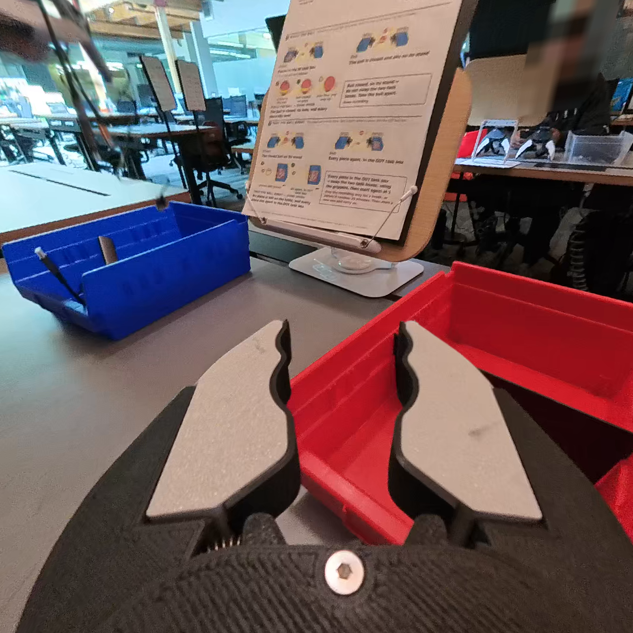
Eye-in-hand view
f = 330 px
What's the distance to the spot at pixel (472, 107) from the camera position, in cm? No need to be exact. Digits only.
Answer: 144
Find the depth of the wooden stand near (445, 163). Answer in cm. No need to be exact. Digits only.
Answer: 41
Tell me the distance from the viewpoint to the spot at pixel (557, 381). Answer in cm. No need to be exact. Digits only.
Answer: 34
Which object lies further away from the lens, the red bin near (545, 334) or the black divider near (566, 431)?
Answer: red bin
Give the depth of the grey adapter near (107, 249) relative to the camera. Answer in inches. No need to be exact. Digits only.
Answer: 23
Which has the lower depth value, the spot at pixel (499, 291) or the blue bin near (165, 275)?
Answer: spot at pixel (499, 291)
